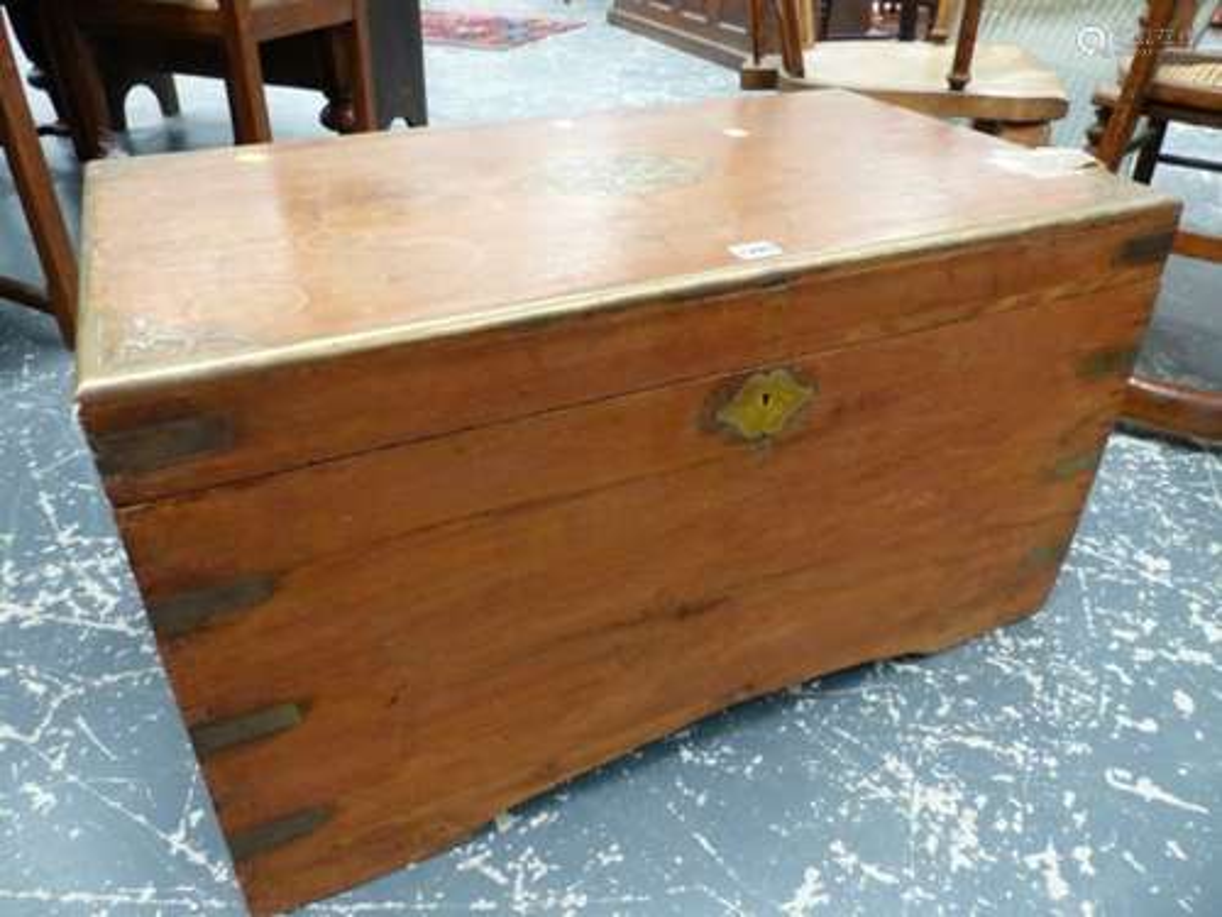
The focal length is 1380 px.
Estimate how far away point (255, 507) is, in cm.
96.3
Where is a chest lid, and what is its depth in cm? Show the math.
Position in the image: (497, 262)
Edge pixels: (86, 343), (1171, 204)
Span in the image = sqrt((1171 - 86)**2 + (343 - 204)**2) = 1094 px
Physical span ~ 87.3 cm
Depth = focal length * physical span / span in the image = 1380 * 87.3 / 1094 = 110.1 cm
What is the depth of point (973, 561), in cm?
137.7
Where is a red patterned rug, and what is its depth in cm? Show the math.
Position in the image: (487, 30)
Edge pixels: (424, 28), (582, 25)
Span in the image = sqrt((582 - 424)**2 + (28 - 25)**2) = 158 px
Physical span ~ 55.7 cm
Depth = focal length * physical span / span in the image = 1380 * 55.7 / 158 = 486.5 cm
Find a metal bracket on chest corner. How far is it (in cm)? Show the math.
Position in the image: (160, 443)
Edge pixels: (94, 456), (230, 431)
Span in the image = sqrt((230 - 94)**2 + (456 - 431)**2) = 138 px
Physical span ~ 9.2 cm
Depth = focal length * physical span / span in the image = 1380 * 9.2 / 138 = 92.0 cm
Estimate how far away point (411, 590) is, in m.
1.057
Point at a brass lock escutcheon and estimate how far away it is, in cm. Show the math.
Position in the image: (766, 404)
Edge pixels: (719, 426), (815, 385)
Span in the image = sqrt((815 - 719)**2 + (426 - 385)**2) = 104 px
Physical span ~ 8.5 cm
Depth = focal length * physical span / span in the image = 1380 * 8.5 / 104 = 112.8 cm
